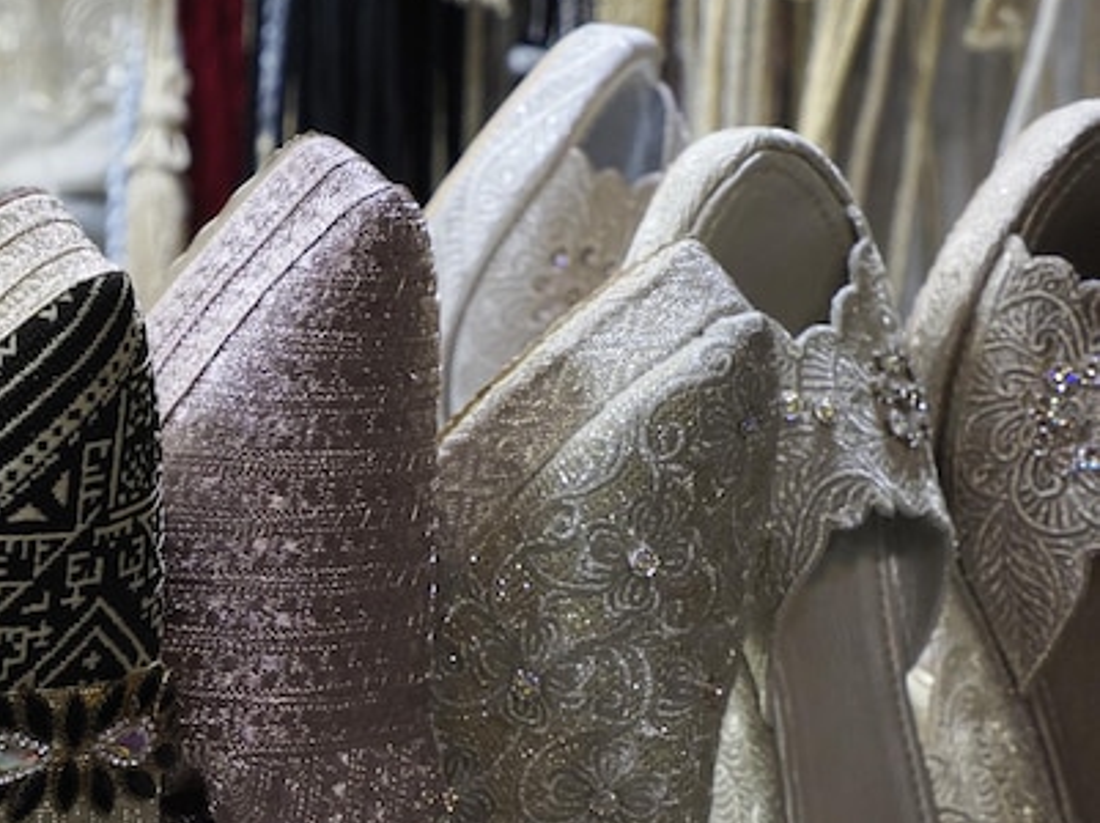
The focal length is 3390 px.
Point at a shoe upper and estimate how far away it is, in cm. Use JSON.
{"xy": [303, 528], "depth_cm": 62.3}
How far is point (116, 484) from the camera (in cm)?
59.4
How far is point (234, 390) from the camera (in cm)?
62.4
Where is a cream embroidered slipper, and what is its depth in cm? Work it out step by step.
Location: (547, 198)
Edges: (443, 412), (640, 31)
Size in pixels = √((640 - 443)² + (412 - 31)²) = 429 px
Physical size ≈ 10.8 cm
Depth = focal length × physical size / size in pixels = 3390 × 10.8 / 429 = 85.3 cm
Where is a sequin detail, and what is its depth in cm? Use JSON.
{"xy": [50, 747], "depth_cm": 60.5}
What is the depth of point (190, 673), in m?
0.631
